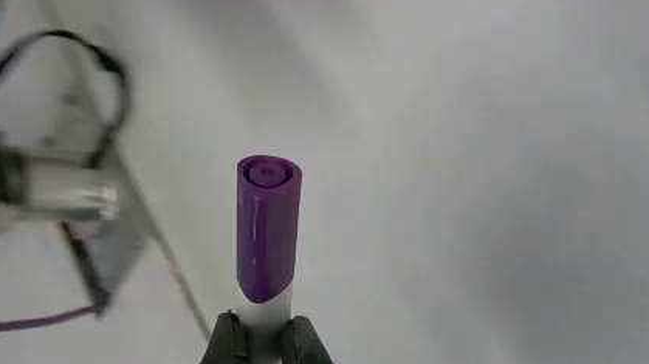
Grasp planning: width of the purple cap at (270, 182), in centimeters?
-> 1.1 centimeters
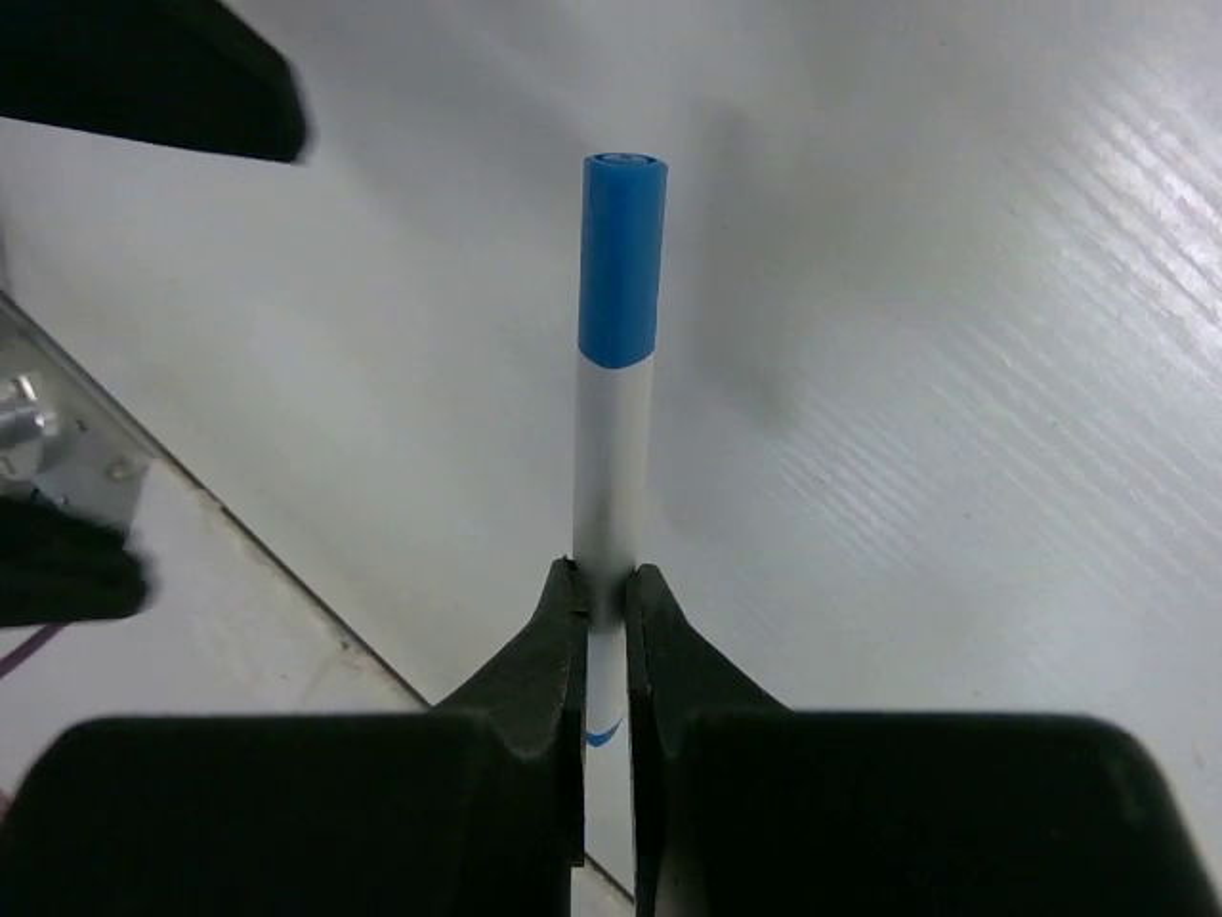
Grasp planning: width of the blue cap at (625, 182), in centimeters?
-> 1.2 centimeters
